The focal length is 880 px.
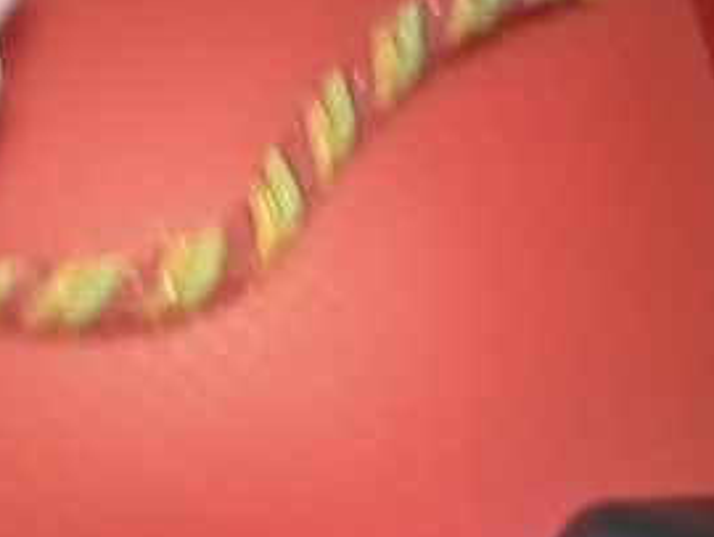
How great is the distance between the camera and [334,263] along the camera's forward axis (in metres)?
0.263

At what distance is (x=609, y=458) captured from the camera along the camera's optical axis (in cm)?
26.5

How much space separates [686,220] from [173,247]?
6.38 inches

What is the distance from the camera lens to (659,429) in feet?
0.888

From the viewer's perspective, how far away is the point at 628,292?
0.280m

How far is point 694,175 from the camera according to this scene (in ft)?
0.966

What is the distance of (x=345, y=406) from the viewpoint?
0.253 m

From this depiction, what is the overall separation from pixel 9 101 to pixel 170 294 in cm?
8.1

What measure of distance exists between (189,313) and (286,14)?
10.2cm

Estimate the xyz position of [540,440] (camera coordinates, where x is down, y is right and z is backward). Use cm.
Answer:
(5.0, 5.4, -26.2)

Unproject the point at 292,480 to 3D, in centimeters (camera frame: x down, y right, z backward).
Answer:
(6.0, -1.8, -24.5)

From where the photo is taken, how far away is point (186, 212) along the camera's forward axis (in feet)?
0.847

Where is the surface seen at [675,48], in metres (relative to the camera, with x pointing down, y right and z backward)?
(-0.072, 0.105, -0.305)

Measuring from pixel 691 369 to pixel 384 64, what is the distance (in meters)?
0.131

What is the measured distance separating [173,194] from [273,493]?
0.304ft

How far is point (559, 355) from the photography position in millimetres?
270

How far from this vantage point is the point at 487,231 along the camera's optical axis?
275mm

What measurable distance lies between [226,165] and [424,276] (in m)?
0.068
